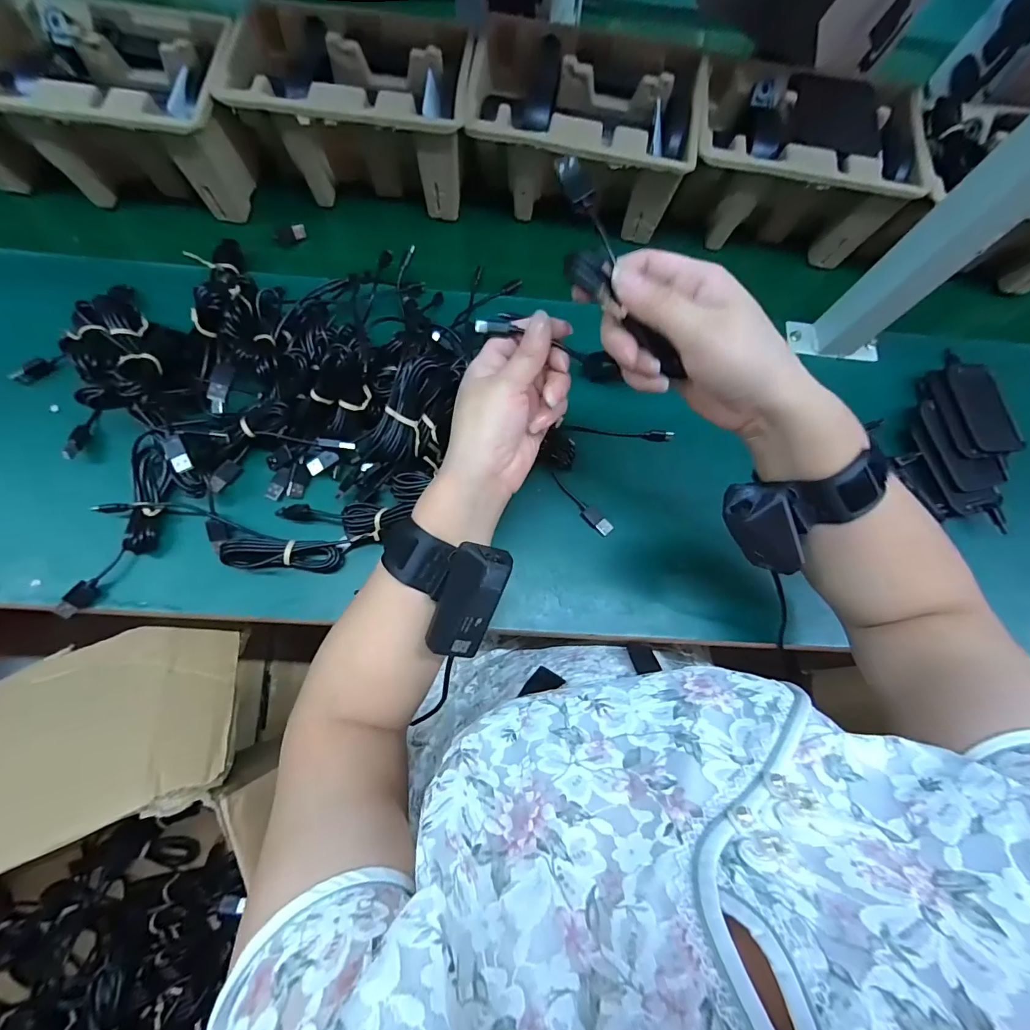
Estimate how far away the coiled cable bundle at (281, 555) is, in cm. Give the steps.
Endpoints: (217, 552), (345, 557)
Real span ≈ 10.8 cm
Span in the image = √((345 - 217)² + (557 - 552)²) = 128 px
Focal length ≈ 450 px
Distance = focal length · real span / span in the image = 450 · 10.8 / 128 = 38.0 cm
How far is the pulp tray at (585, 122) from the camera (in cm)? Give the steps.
Endpoints: (466, 108), (697, 151)
Real span ≈ 25.1 cm
Span in the image = √((697 - 466)² + (151 - 108)²) = 235 px
Distance = focal length · real span / span in the image = 450 · 25.1 / 235 = 48.1 cm
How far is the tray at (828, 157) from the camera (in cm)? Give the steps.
Endpoints: (702, 164), (931, 165)
Real span ≈ 25.0 cm
Span in the image = √((931 - 702)² + (165 - 164)²) = 229 px
Distance = focal length · real span / span in the image = 450 · 25.0 / 229 = 49.1 cm
